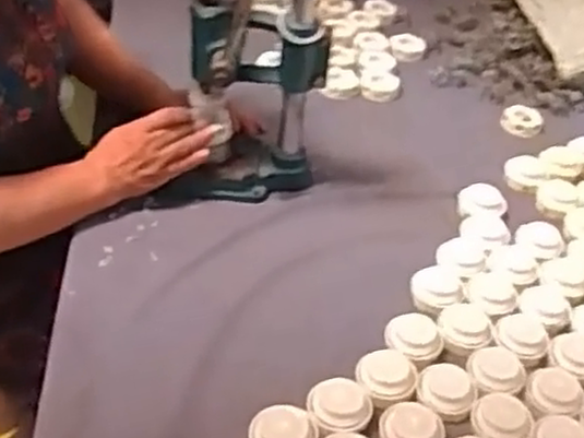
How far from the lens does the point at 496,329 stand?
2.610 feet

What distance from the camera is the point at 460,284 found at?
84.0cm

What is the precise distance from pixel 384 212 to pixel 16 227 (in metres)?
0.406

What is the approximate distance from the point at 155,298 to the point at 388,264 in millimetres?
254

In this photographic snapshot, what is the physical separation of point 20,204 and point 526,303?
1.757 feet

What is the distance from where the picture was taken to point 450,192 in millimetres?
987

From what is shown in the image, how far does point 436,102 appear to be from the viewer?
1.147 m

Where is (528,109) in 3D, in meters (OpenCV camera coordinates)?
(0.348, -0.162, 1.134)

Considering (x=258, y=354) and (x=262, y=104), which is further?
(x=262, y=104)

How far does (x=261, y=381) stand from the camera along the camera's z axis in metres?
0.742

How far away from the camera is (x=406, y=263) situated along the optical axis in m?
0.877

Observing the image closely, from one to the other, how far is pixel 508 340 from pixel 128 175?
449mm

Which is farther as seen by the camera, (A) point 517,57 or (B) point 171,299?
(A) point 517,57

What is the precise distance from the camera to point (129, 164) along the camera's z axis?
896mm

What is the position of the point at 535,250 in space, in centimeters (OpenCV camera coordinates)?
(28.5, 3.6, 89.2)

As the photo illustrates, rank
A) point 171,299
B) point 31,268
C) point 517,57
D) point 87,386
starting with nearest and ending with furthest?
1. point 87,386
2. point 171,299
3. point 31,268
4. point 517,57

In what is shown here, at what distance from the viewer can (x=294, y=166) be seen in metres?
0.962

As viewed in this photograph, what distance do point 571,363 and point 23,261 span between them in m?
0.607

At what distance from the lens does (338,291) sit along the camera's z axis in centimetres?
85.1

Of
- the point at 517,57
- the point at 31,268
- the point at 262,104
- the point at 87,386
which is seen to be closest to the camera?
the point at 87,386

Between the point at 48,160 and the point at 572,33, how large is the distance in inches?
30.47

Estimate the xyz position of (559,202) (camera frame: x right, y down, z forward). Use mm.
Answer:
(340, -22, 969)

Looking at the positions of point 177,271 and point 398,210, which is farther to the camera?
point 398,210
